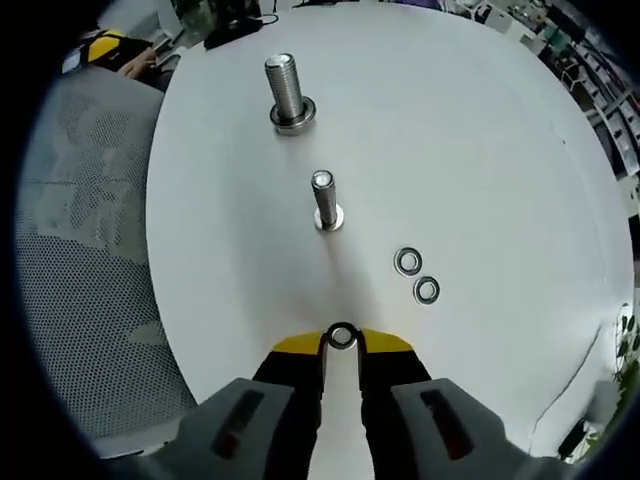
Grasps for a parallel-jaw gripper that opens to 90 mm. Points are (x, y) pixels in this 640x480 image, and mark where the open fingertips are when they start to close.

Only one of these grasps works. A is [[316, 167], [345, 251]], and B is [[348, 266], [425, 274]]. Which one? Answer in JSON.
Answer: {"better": "A", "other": "misses"}

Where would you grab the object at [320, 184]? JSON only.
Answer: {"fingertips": [[309, 185], [355, 219]]}

